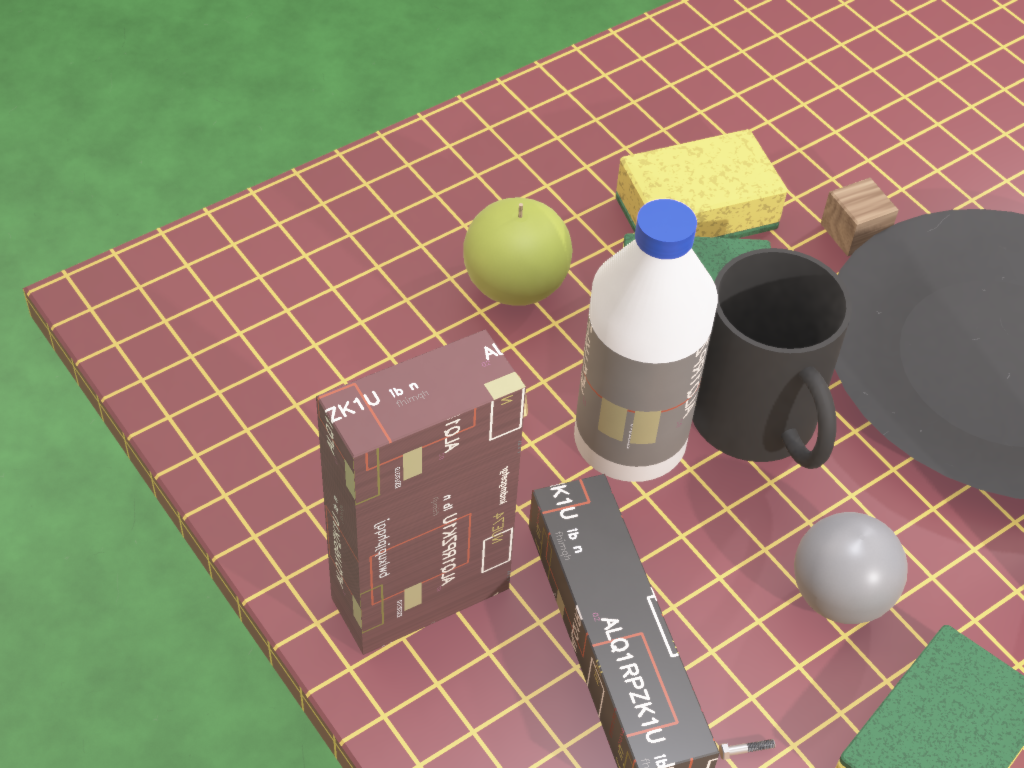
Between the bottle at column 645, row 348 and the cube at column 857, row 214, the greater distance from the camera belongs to the cube.
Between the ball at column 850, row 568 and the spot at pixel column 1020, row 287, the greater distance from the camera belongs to the spot at pixel column 1020, row 287.
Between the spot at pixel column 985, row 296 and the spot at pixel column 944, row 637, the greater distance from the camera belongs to the spot at pixel column 985, row 296.
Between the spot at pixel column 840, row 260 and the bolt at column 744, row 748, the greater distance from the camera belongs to the spot at pixel column 840, row 260.
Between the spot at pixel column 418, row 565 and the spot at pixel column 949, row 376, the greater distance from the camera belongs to the spot at pixel column 949, row 376.
